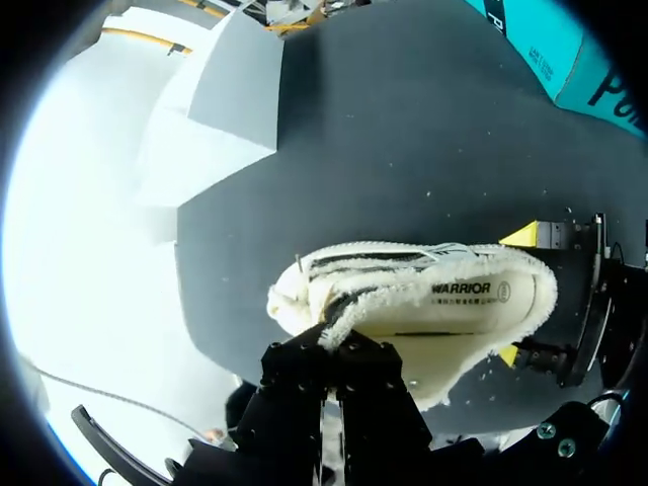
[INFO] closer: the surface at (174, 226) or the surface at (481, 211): The surface at (481, 211).
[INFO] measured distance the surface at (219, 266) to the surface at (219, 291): 5 cm.
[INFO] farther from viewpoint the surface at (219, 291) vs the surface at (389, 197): The surface at (219, 291).
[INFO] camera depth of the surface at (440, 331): 15 cm.
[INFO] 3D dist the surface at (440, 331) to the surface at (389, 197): 13 cm.
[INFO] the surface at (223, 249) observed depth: 34 cm.
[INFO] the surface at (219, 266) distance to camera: 35 cm.
